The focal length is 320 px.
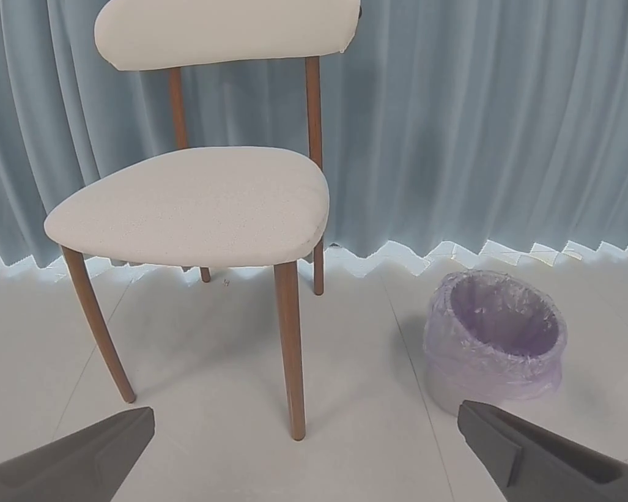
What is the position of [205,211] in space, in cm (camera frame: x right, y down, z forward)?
(-13.1, -4.7, 36.9)

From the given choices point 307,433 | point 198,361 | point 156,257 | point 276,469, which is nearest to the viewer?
point 156,257

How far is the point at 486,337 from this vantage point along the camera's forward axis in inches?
24.33

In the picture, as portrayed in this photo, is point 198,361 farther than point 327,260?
No

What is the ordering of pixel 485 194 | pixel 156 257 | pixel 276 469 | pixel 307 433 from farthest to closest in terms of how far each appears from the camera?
pixel 485 194
pixel 307 433
pixel 276 469
pixel 156 257

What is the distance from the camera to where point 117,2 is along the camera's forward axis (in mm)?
424

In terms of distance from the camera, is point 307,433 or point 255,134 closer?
point 307,433

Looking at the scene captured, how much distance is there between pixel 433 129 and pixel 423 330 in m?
0.542

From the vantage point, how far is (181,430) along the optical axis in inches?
21.56

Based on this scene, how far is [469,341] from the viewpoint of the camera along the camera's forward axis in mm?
463

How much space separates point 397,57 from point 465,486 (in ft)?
3.091

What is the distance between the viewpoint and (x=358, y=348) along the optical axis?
743mm

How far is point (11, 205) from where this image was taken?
76.6 centimetres

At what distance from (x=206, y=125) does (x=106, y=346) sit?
579 mm

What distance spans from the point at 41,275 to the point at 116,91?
72.5cm

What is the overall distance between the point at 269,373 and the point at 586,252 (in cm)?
134.9

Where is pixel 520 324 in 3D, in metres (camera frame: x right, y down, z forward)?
(0.417, 0.148, 0.568)

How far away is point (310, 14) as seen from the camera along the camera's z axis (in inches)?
17.32

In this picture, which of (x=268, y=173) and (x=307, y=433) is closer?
(x=268, y=173)

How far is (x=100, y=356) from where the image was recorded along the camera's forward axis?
672 mm

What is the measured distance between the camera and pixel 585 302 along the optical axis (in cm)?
86.5

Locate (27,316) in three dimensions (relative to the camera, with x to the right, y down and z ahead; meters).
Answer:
(-0.881, 0.200, 0.748)

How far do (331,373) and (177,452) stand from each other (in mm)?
361
